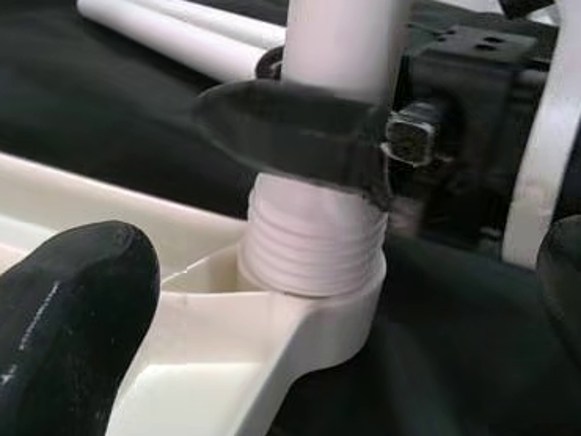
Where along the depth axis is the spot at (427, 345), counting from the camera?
24 cm.

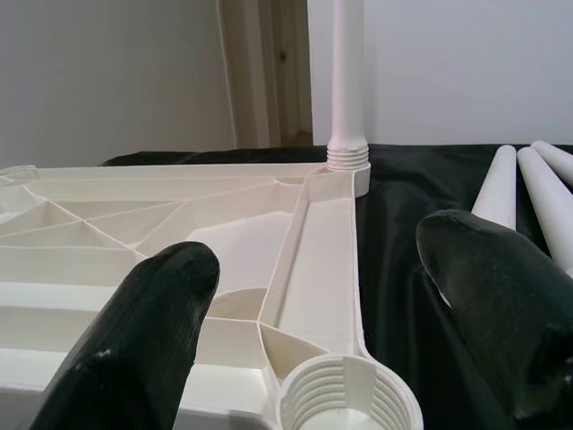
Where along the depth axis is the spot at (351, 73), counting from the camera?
39 cm.

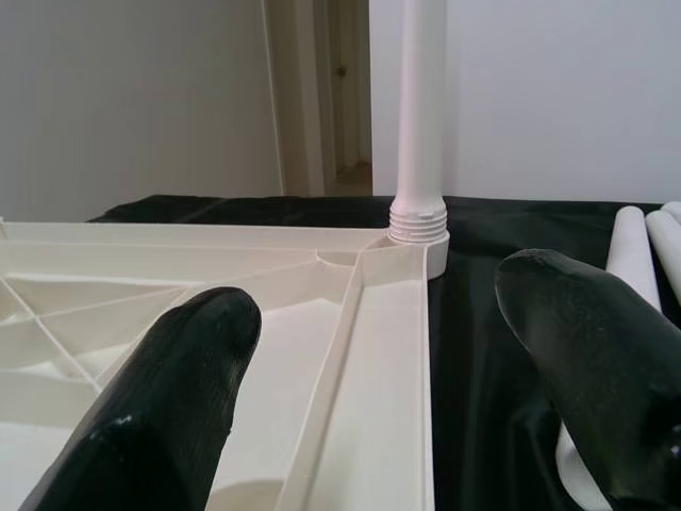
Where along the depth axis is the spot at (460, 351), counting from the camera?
27 cm.

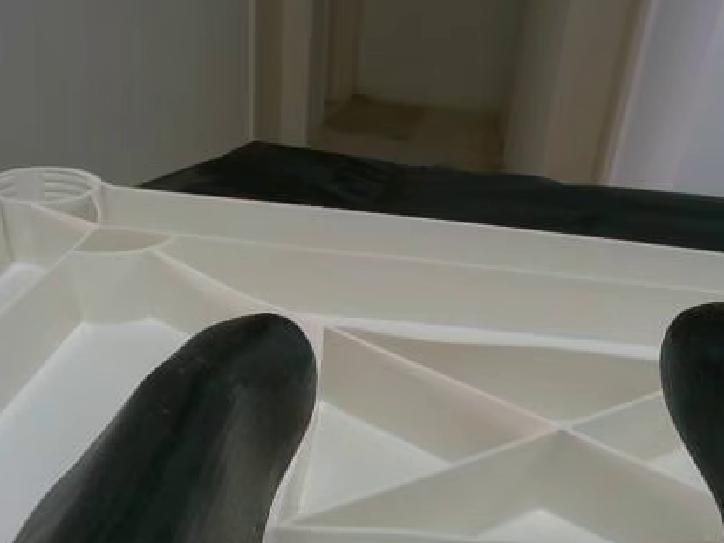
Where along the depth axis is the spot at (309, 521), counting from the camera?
18 cm.

